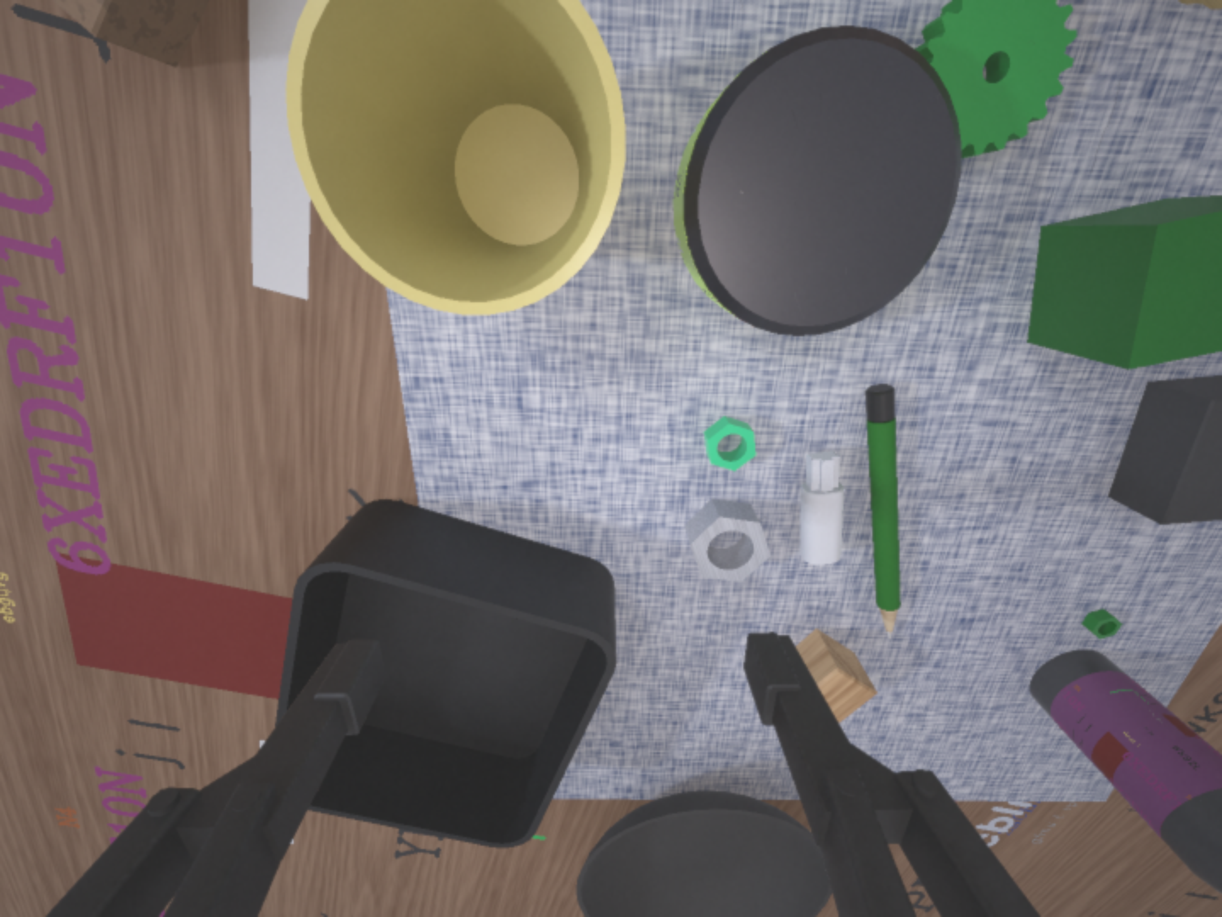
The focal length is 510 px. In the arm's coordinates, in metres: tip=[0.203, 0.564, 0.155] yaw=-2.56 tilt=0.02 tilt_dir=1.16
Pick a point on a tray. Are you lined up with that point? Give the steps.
Tray: at (455, 669)
Going straight down, the gripper lands at: (582, 480)
Error right in the image: about -0.071 m
Error up in the image: about -0.111 m
Image right, in the arm's axes = (cos(yaw), sin(yaw)) = (cos(-2.56), sin(-2.56)) = (-0.836, -0.549)
Image up, in the arm's axes = (-sin(yaw), cos(yaw)) = (0.549, -0.836)
Move = error right * image right + error up * image up = -0.071 * (-0.836, -0.549) + (-0.111) * (0.549, -0.836) = (-0.002, 0.132) m
Goal = tip + move = (0.203, 0.564) + (-0.002, 0.132) = (0.201, 0.696) m
Length of the move = sqrt((-0.002)^2 + 0.132^2) = 0.132 m
Lined up (within 0.02 m)? 0.132 >= 0.02, so no
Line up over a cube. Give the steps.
Cube: at (835, 673)
Going straight down, the gripper lands at: (582, 480)
Error right in the image: about 0.120 m
Error up in the image: about -0.089 m
Image right, in the arm's axes = (cos(yaw), sin(yaw)) = (cos(-2.56), sin(-2.56)) = (-0.836, -0.549)
Image up, in the arm's axes = (-sin(yaw), cos(yaw)) = (0.549, -0.836)
Move = error right * image right + error up * image up = 0.120 * (-0.836, -0.549) + (-0.089) * (0.549, -0.836) = (-0.149, 0.009) m
Goal = tip + move = (0.203, 0.564) + (-0.149, 0.009) = (0.054, 0.573) m
Length of the move = sqrt((-0.149)^2 + 0.009^2) = 0.149 m
Lined up before moving (within 0.02 m)? 0.149 >= 0.02, so no
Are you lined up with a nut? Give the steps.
Nut: at (735, 454)
Going straight down, the gripper lands at: (582, 480)
Error right in the image: about 0.068 m
Error up in the image: about 0.015 m
Image right, in the arm's axes = (cos(yaw), sin(yaw)) = (cos(-2.56), sin(-2.56)) = (-0.836, -0.549)
Image up, in the arm's axes = (-sin(yaw), cos(yaw)) = (0.549, -0.836)
Move = error right * image right + error up * image up = 0.068 * (-0.836, -0.549) + 0.015 * (0.549, -0.836) = (-0.049, -0.050) m
Goal = tip + move = (0.203, 0.564) + (-0.049, -0.050) = (0.154, 0.514) m
Length of the move = sqrt((-0.049)^2 + (-0.050)^2) = 0.070 m
Lined up (within 0.02 m)? 0.070 >= 0.02, so no
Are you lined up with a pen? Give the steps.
Pen: at (885, 500)
Going straight down, the gripper lands at: (582, 480)
Error right in the image: about 0.135 m
Error up in the image: about -0.005 m
Image right, in the arm's axes = (cos(yaw), sin(yaw)) = (cos(-2.56), sin(-2.56)) = (-0.836, -0.549)
Image up, in the arm's axes = (-sin(yaw), cos(yaw)) = (0.549, -0.836)
Move = error right * image right + error up * image up = 0.135 * (-0.836, -0.549) + (-0.005) * (0.549, -0.836) = (-0.116, -0.070) m
Goal = tip + move = (0.203, 0.564) + (-0.116, -0.070) = (0.087, 0.494) m
Length of the move = sqrt((-0.116)^2 + (-0.070)^2) = 0.135 m
Lined up (within 0.02 m)? 0.135 >= 0.02, so no
